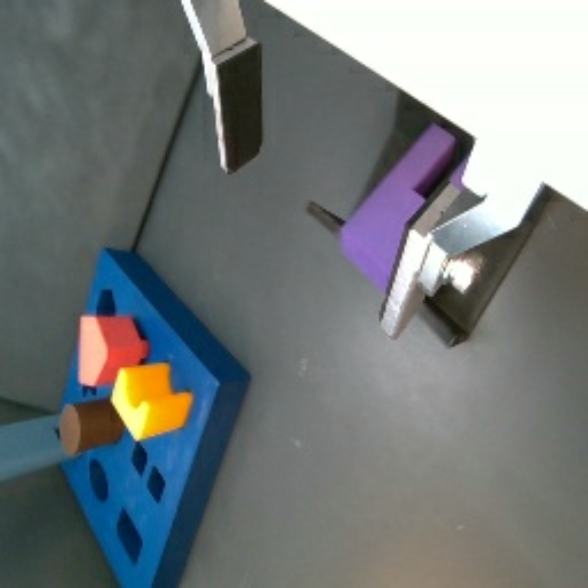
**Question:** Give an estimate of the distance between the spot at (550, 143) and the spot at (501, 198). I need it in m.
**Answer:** 0.028

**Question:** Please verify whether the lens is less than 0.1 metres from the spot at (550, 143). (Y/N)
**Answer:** Y

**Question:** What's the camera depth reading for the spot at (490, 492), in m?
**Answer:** 0.257

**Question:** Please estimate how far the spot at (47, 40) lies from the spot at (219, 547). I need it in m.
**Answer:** 0.460

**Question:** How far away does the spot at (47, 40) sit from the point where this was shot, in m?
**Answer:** 0.393

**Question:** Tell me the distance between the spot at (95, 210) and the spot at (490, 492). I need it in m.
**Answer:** 0.480

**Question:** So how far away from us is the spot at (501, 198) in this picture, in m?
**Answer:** 0.089

